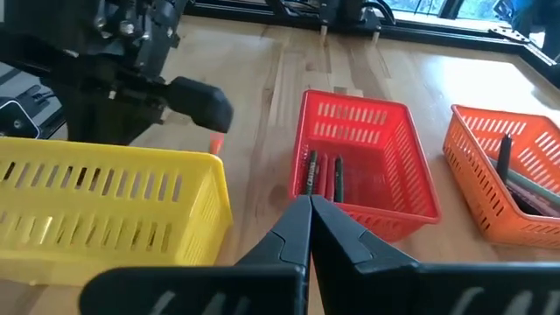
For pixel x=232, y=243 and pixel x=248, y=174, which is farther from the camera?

pixel x=248, y=174

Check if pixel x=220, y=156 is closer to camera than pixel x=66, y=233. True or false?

false

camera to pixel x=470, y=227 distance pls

26.5 cm

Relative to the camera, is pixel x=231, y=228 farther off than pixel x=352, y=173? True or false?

false

